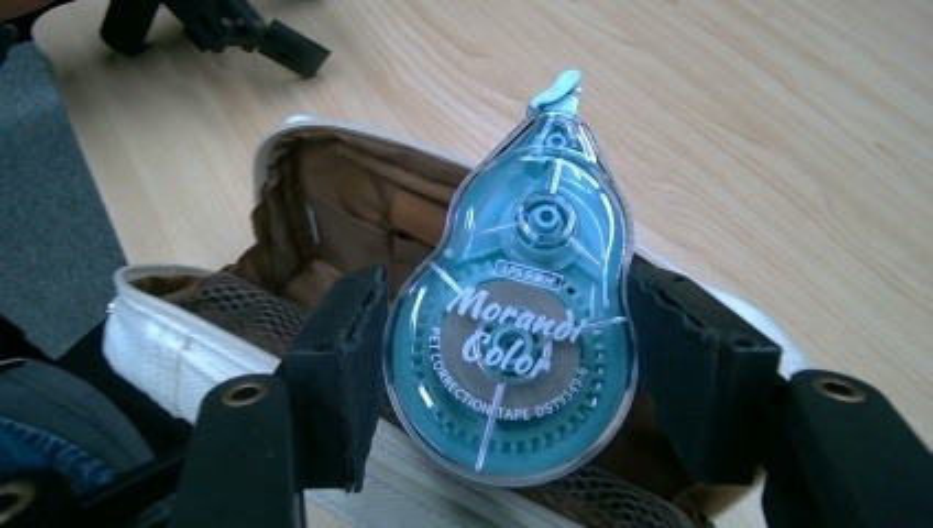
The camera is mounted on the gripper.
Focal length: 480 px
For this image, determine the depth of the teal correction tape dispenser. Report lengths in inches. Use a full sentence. In this image, the depth of the teal correction tape dispenser is roughly 3.2 in.
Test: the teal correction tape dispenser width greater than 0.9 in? Yes
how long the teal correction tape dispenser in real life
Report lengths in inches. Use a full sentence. End to end, the teal correction tape dispenser spans about 2.5 in.
